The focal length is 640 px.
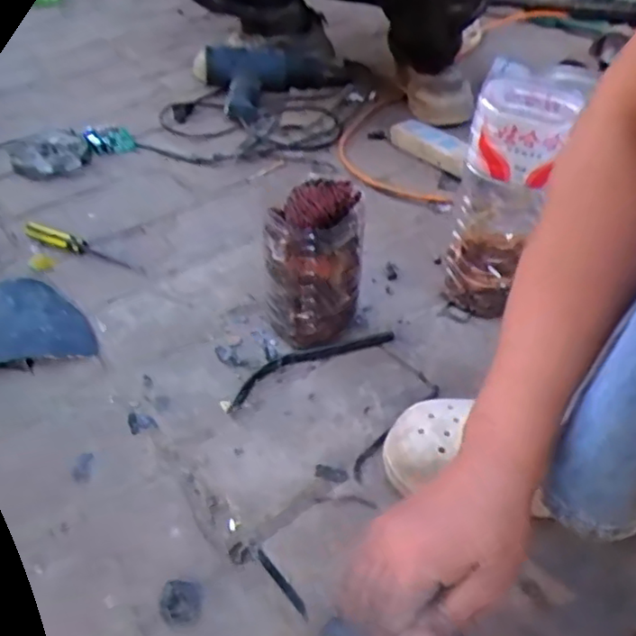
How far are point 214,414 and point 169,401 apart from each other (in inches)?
1.88

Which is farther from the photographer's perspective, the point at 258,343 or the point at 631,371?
the point at 258,343

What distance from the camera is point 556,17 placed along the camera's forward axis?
57.15 inches

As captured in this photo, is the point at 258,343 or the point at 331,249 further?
the point at 258,343

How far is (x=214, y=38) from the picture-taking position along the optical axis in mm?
1849

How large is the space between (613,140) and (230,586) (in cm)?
39.8

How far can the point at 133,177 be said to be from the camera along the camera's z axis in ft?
3.26

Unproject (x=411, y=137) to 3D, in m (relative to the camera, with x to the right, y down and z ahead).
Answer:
(0.146, -0.282, 1.000)

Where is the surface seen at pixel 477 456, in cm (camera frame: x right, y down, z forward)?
(9.0, 7.7, 35.9)

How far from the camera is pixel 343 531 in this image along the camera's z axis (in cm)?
52.3

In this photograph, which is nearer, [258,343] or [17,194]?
[258,343]

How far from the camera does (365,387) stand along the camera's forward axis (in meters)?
0.62

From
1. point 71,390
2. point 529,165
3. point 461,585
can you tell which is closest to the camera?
point 461,585

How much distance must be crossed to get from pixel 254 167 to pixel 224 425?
1.587 feet

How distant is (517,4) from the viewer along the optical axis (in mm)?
1459

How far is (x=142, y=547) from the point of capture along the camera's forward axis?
0.51m

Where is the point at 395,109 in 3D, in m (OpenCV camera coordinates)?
(0.135, -0.367, 1.125)

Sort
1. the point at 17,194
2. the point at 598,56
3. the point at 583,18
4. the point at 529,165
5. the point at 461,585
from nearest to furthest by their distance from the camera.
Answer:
1. the point at 461,585
2. the point at 529,165
3. the point at 17,194
4. the point at 598,56
5. the point at 583,18

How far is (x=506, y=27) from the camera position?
4.706 ft

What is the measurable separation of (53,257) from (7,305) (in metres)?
0.18

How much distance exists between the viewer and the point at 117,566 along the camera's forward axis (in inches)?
19.45

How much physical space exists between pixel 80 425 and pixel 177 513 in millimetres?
147

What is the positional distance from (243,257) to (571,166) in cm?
52.7
